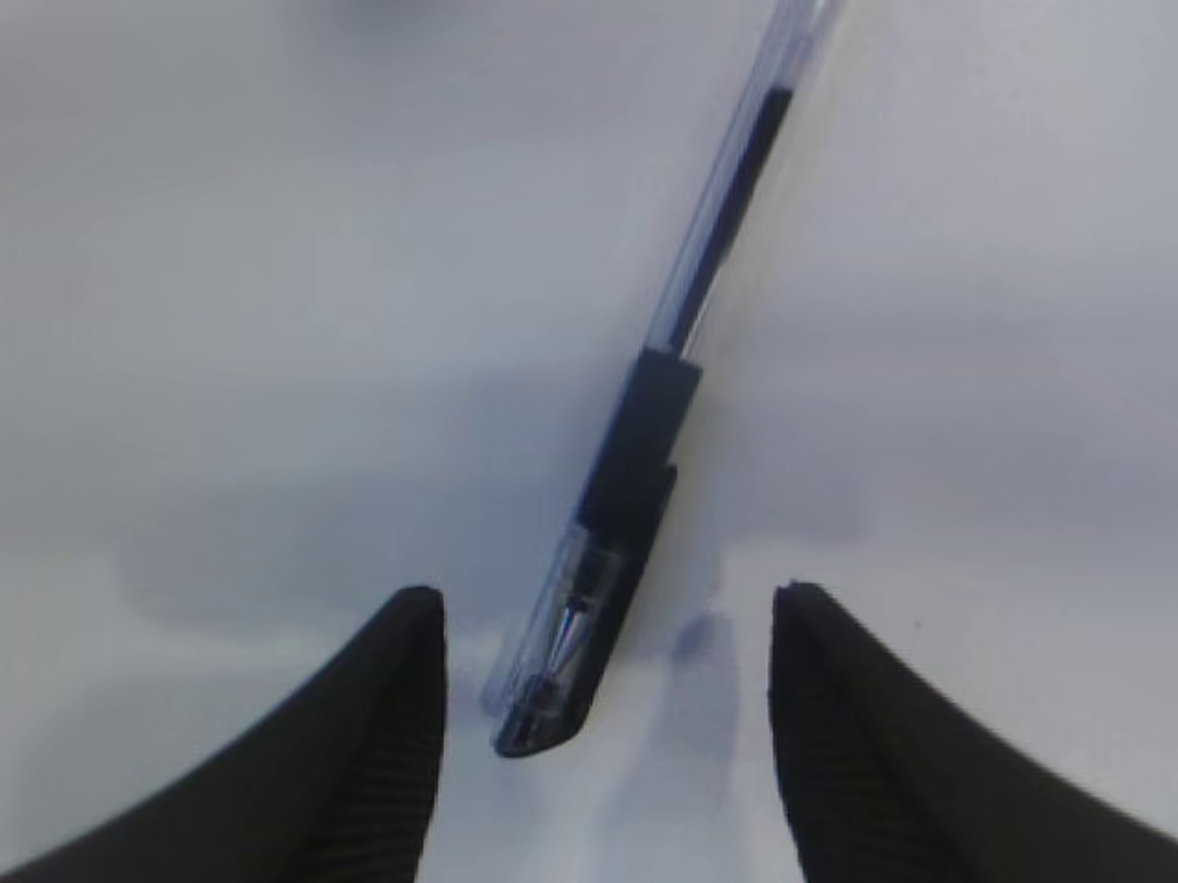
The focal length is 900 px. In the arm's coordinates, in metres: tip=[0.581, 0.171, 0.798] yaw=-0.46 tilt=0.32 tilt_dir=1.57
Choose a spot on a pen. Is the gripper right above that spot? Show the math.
Pen: at (602, 552)
Where the gripper would land: (623, 603)
Error right in the picture ≈ -0.004 m
Error up in the picture ≈ 0.008 m
Picture right, in the arm's axes = (cos(yaw), sin(yaw)) = (cos(-0.46), sin(-0.46)) = (0.896, -0.444)
Picture up, in the arm's axes = (-sin(yaw), cos(yaw)) = (0.444, 0.896)
Move = error right × picture right + error up × picture up = -0.004 × (0.896, -0.444) + 0.008 × (0.444, 0.896) = (0.000, 0.009) m
Target = tip + move = (0.581, 0.171) + (0.000, 0.009) = (0.581, 0.180) m
Distance to move = √(0.000² + 0.009²) = 0.009 m
Lined up (within 0.02 m)? 0.009 < 0.02, so yes
